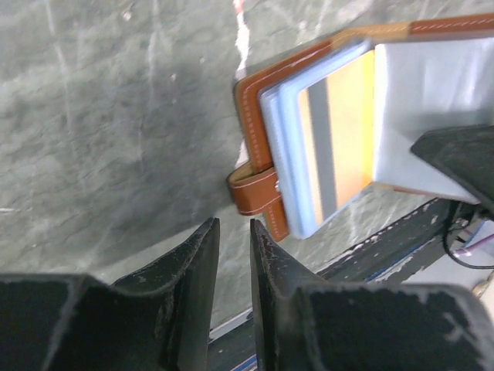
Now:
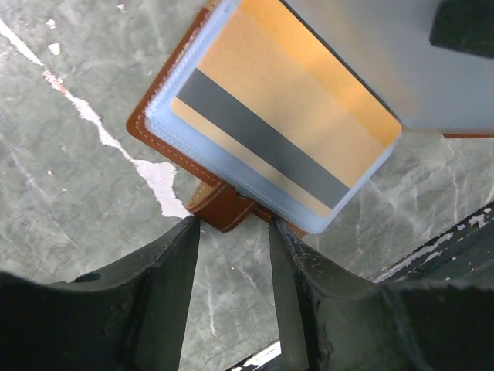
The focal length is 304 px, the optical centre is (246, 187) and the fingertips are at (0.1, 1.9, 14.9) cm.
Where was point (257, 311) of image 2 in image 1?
[242, 282]
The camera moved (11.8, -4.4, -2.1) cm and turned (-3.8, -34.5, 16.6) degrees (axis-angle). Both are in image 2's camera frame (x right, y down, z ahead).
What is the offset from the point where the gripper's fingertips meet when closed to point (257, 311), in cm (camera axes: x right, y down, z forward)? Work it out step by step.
Match in image 1: (242, 282)
Lens distortion: small
Corrected for the turn = (242, 282) rotated by (3.8, 34.5, -16.6) degrees = (478, 245)
Parallax in x = 478 − 257 = 221 px
Pixels from centre = 478 − 246 = 232 px
Depth = (focal length × move right − pixels from centre × move ahead) / parallax = (304 × 11.8 − 232 × (-2.1)) / 221 = (3587.2 − (-487.2)) / 221 = 4074.4 / 221 = 18.4 cm
Right of the camera = (x − centre x) × depth / focal length = (257 − 246) × 18.4 / 304 = 0.7 cm
Down from the camera = (y − centre y) × depth / focal length = (311 − 187) × 18.4 / 304 = 7.5 cm
Offset = (right, down, depth) − fingertips = (0.7, 7.5, 18.4) − (0.1, 1.9, 14.9) = (0.6, 5.6, 3.5) cm
Would the fingertips close on that exact spot? no
